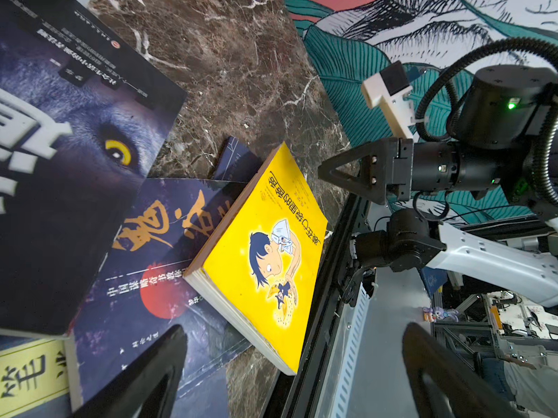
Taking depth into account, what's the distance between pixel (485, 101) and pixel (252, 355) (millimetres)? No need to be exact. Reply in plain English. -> Measured point to point, pixel (485, 101) and pixel (252, 355) are 329 millimeters apart.
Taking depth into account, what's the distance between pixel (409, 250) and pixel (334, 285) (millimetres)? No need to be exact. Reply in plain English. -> Measured point to point, pixel (409, 250) and pixel (334, 285) are 130 millimeters apart.
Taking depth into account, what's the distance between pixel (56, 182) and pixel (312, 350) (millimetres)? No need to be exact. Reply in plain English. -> Measured point to point, pixel (56, 182) and pixel (312, 350) are 321 millimeters apart.
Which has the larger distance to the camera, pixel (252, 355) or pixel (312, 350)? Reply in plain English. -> For pixel (252, 355) versus pixel (312, 350), the deeper object is pixel (312, 350).
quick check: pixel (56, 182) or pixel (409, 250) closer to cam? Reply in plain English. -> Depth-wise, of pixel (56, 182) and pixel (409, 250), the nearer is pixel (56, 182).
